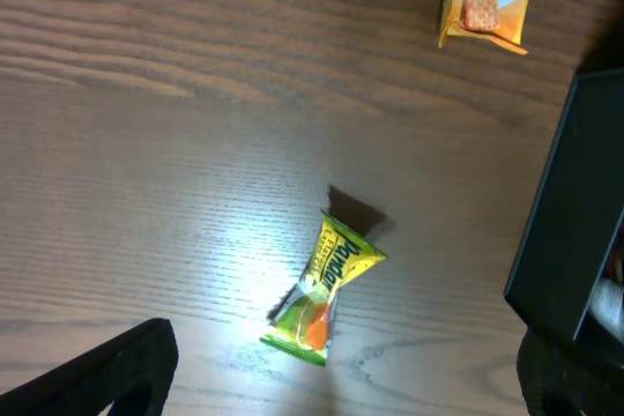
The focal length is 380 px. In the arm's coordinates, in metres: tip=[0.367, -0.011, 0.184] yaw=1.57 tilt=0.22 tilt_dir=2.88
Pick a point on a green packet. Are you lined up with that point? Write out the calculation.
Green packet: at (346, 254)
Where the gripper would land: (328, 190)
Error right in the image ≈ 0.012 m
Error up in the image ≈ -0.038 m
Image right, in the arm's axes = (cos(yaw), sin(yaw)) = (cos(1.57), sin(1.57)) = (0.001, 1.000)
Image up, in the arm's axes = (-sin(yaw), cos(yaw)) = (-1.000, 0.001)
Move = error right * image right + error up * image up = 0.012 * (0.001, 1.000) + (-0.038) * (-1.000, 0.001) = (0.038, 0.012) m
Target = tip + move = (0.367, -0.011) + (0.038, 0.012) = (0.405, 0.001) m
Length of the move = sqrt(0.038^2 + 0.012^2) = 0.040 m
Lined up (within 0.02 m)? 0.040 >= 0.02, so no
